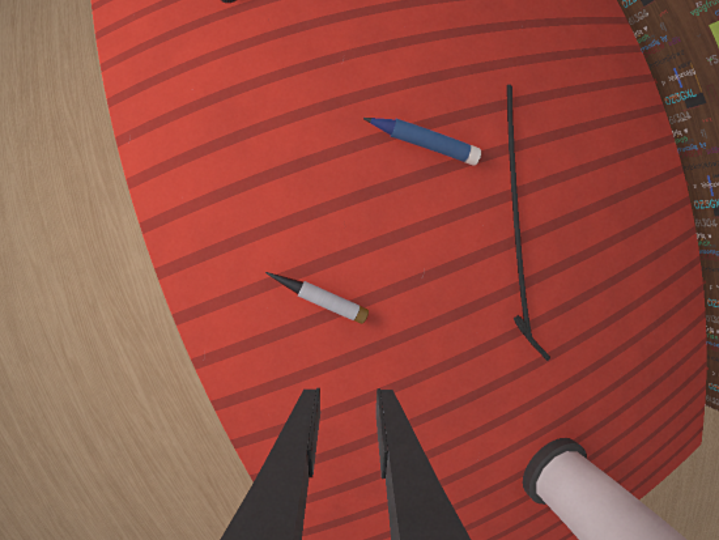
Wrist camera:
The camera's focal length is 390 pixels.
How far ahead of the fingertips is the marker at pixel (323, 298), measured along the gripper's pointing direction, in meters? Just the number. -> 0.197
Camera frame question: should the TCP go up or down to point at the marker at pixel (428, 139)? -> up
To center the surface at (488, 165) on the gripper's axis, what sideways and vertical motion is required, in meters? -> 0.137 to the right, then 0.091 up
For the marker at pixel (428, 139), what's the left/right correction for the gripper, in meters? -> 0.071 to the right
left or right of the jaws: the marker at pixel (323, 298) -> left
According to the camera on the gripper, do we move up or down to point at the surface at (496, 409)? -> down
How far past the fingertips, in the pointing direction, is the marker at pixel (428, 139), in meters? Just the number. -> 0.232
